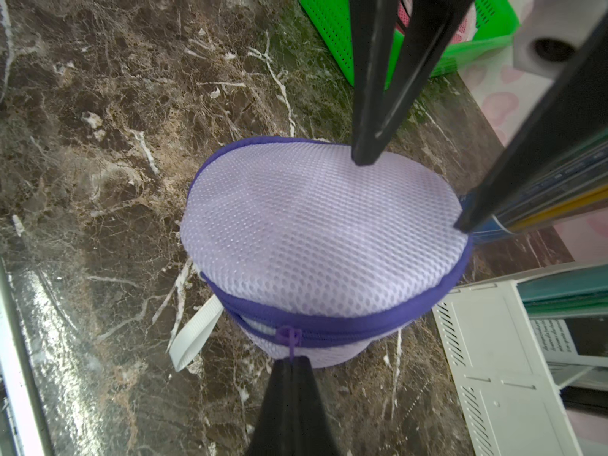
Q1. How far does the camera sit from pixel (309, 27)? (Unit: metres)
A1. Approx. 0.379 m.

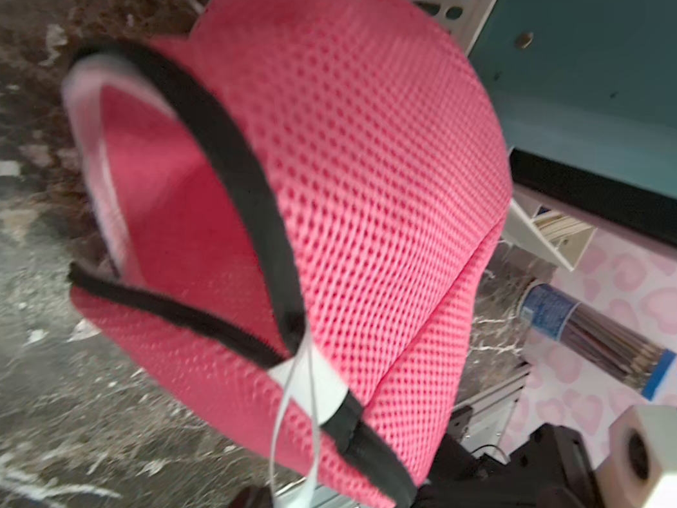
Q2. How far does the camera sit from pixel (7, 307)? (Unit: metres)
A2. Approx. 0.218 m.

